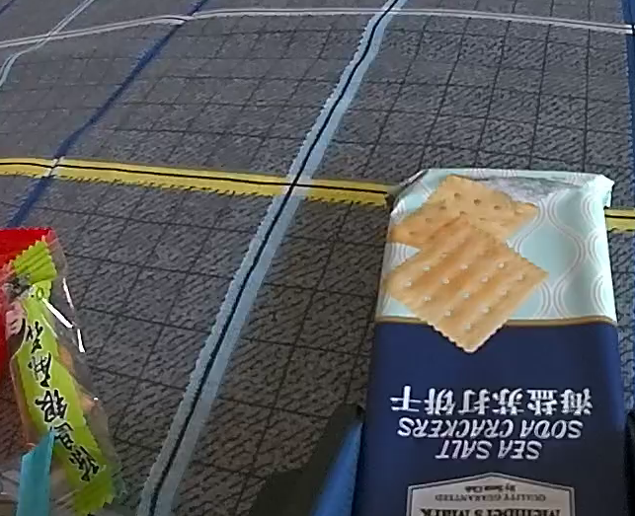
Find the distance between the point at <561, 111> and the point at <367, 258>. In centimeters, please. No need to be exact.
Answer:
9cm
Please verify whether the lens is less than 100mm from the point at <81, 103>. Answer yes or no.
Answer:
No
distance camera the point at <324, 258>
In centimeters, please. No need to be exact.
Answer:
16cm
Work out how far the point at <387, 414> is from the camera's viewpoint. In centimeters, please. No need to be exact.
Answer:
11cm
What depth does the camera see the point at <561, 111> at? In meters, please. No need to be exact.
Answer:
0.19m
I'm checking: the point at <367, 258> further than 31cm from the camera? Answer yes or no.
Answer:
No
